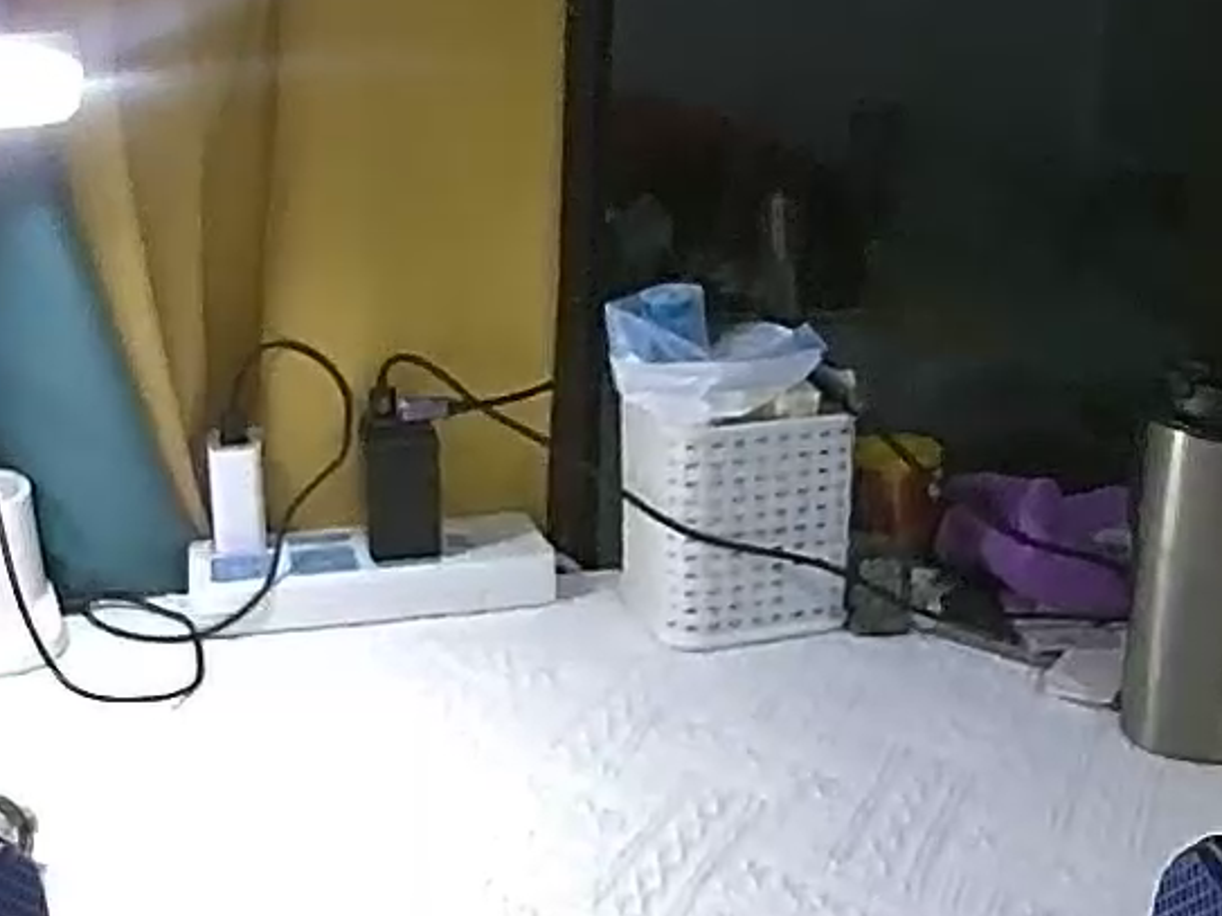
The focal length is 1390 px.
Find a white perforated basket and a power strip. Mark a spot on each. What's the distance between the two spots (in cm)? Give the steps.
White perforated basket: at (730, 476), depth: about 60.5 cm
Power strip: at (493, 568), depth: about 68.9 cm
Offset in the image plane: about 11.9 cm
Depth offset = 68.9 - 60.5 = 8.4 cm
Distance = sqrt(offset in the image plane^2 + depth offset^2) = sqrt(11.9^2 + 8.4^2) = 14.6 cm
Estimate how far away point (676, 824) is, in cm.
52.8
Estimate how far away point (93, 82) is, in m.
0.580
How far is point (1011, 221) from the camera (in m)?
0.695
